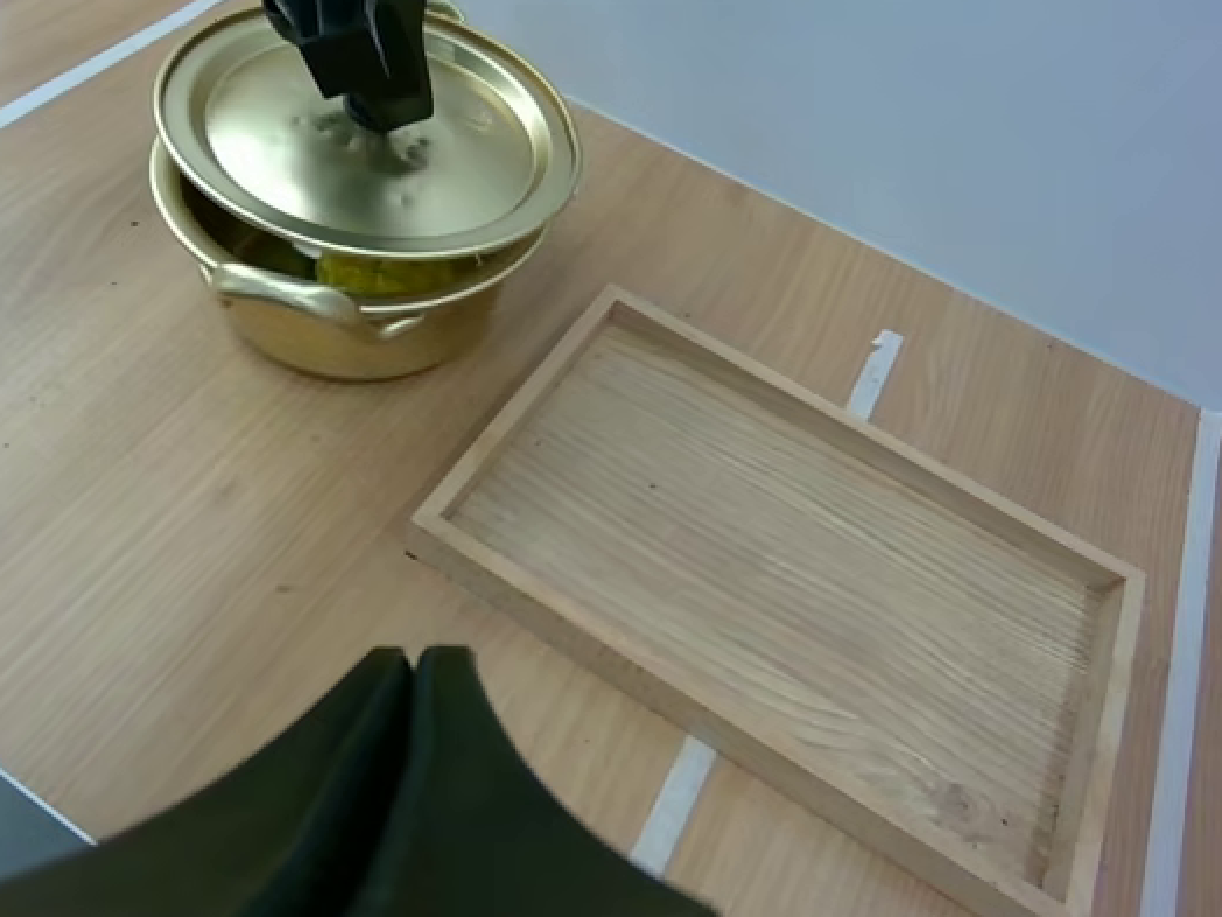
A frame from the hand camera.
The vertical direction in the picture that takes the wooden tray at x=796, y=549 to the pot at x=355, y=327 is up.
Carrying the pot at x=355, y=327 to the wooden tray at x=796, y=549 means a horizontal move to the right in the frame.
